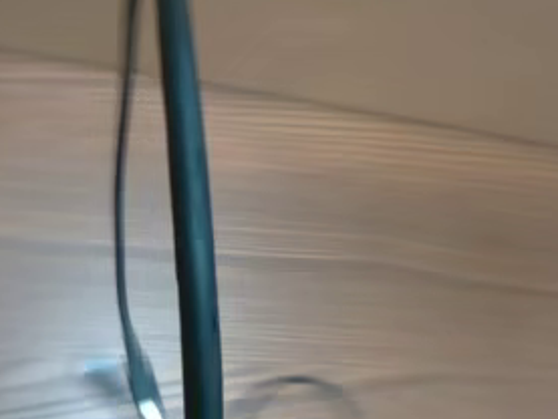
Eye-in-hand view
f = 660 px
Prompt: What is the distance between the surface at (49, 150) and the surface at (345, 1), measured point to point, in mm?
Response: 262 millimetres

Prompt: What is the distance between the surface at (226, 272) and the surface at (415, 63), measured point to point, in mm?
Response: 249 millimetres

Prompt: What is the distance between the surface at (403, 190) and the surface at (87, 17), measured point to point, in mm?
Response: 338 millimetres

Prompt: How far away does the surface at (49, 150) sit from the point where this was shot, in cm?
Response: 52.6 centimetres

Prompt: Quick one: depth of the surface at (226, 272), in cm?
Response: 55.1 centimetres

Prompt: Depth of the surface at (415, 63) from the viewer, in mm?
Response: 598 millimetres

